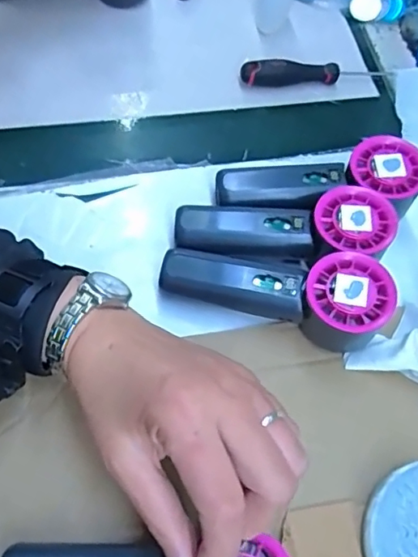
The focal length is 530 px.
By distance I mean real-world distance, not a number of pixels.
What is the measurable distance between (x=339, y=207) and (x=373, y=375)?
12.2 centimetres

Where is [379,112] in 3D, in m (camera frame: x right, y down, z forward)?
(0.158, -0.158, 0.507)

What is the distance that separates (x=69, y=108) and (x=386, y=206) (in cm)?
27.8

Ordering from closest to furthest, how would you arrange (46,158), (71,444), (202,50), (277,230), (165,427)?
1. (165,427)
2. (71,444)
3. (277,230)
4. (46,158)
5. (202,50)

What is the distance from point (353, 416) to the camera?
0.377 meters

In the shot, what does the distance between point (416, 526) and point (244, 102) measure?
355 mm

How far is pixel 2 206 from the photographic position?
0.413 metres

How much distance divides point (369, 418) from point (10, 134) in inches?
14.12

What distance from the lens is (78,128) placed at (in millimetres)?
453

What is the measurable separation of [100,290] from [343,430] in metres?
0.192

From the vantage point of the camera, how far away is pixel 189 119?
469 millimetres

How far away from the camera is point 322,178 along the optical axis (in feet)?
1.362

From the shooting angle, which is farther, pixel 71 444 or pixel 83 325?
pixel 71 444

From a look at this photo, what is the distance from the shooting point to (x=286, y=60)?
48.5 centimetres

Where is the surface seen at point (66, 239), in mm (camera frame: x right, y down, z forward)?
(-114, -32, 412)

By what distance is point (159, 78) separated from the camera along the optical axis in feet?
1.591

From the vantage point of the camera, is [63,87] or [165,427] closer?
[165,427]

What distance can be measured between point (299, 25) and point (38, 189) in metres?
0.313

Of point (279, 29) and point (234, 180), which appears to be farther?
point (279, 29)

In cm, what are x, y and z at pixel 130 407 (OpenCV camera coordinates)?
(-3.8, 5.9, 24.9)

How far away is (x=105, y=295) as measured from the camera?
30.1 cm

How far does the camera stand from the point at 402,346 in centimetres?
37.8

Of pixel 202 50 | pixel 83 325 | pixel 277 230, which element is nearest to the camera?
pixel 83 325
